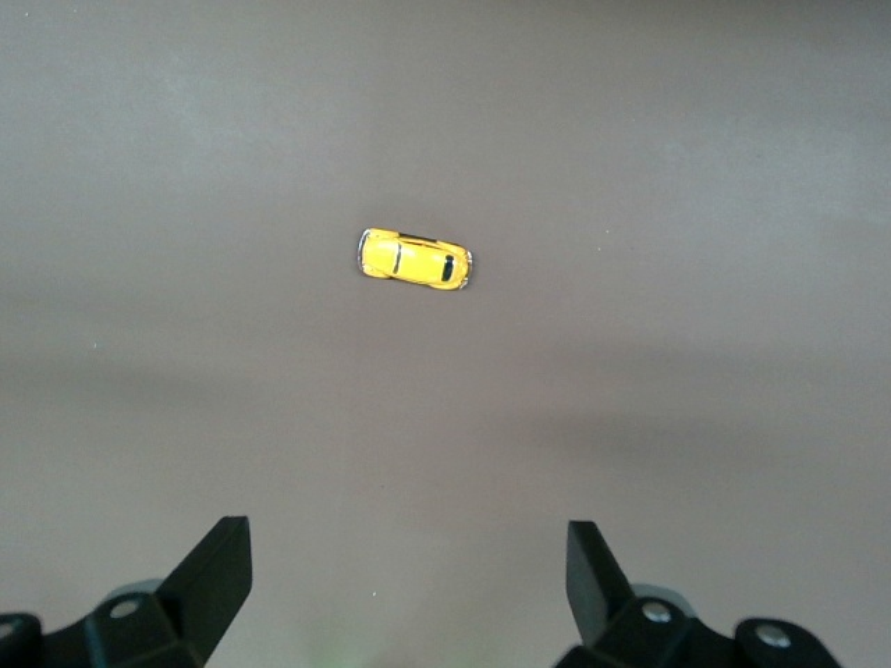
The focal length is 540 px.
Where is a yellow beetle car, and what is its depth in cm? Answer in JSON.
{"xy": [422, 260], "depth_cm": 52.0}
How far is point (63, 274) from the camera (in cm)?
55.6
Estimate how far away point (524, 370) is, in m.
0.575
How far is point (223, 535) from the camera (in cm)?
13.8
